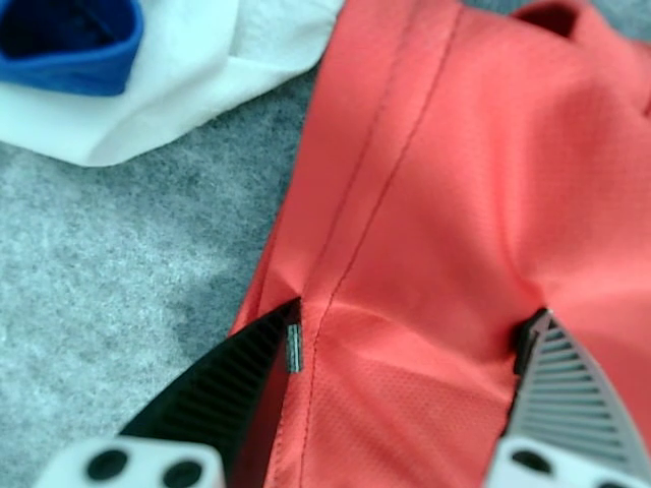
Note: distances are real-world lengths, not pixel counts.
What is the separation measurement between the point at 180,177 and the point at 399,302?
0.062 metres

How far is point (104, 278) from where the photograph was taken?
0.419 ft

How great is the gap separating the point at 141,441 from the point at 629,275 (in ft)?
0.335

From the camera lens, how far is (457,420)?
0.127 meters

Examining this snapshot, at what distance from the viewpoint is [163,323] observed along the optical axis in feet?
0.440

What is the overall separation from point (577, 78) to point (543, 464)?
6.9 centimetres

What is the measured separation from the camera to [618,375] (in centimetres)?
11.4

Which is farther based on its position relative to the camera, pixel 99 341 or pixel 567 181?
pixel 99 341

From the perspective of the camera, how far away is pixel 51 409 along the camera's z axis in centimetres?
15.1

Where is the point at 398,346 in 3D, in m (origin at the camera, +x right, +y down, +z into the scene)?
(0.021, 0.028, 0.121)

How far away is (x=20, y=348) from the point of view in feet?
0.460

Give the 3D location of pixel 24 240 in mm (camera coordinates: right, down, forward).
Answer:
(-77, 0, 123)

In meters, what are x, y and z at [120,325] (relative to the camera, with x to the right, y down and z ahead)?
(-0.057, 0.025, 0.135)

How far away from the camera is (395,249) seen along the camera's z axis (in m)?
0.109

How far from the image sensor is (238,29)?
91mm

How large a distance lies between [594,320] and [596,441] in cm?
4.1

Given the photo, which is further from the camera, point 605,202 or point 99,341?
point 99,341

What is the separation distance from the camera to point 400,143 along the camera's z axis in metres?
0.096

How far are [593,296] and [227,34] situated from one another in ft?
0.316

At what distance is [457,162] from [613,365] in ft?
0.219
